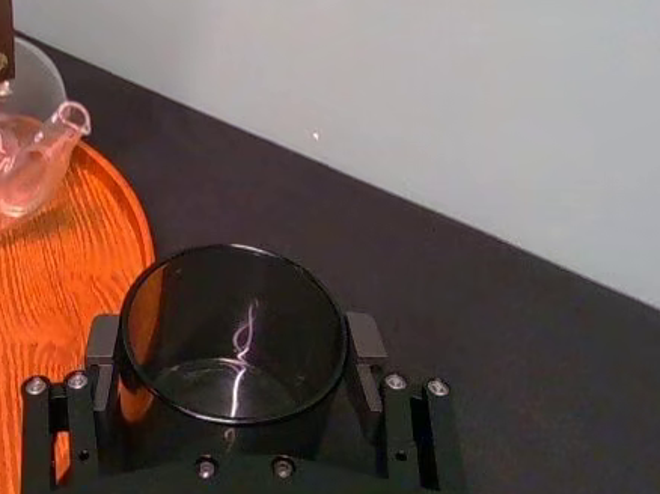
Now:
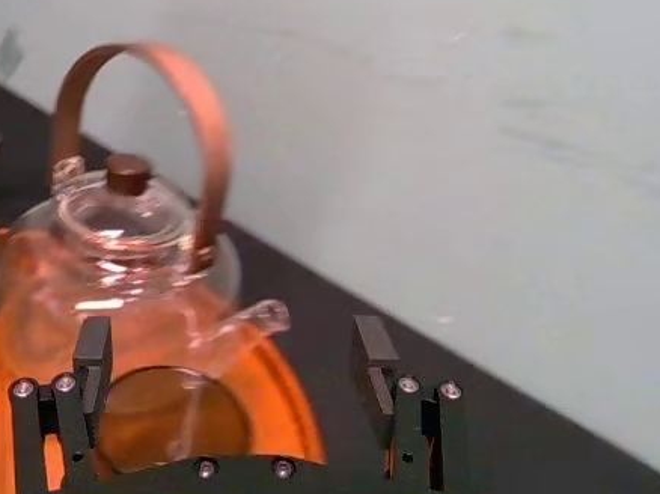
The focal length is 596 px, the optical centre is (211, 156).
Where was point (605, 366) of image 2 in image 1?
[466, 155]
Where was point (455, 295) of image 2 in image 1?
[325, 109]
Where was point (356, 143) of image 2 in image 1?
out of view
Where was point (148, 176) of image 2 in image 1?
out of view
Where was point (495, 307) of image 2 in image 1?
[362, 115]
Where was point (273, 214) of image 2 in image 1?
[142, 55]
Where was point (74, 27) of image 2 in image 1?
out of view
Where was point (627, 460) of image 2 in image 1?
[485, 240]
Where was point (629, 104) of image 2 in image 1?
out of view
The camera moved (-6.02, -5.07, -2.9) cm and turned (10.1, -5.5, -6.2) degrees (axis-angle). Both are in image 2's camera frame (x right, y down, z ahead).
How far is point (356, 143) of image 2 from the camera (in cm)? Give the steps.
Same point in image 1: out of view, so can't triangulate
Estimated depth ≈ 46.2 cm
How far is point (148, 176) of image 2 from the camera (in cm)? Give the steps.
Same point in image 1: out of view, so can't triangulate
Estimated depth ≈ 31.9 cm
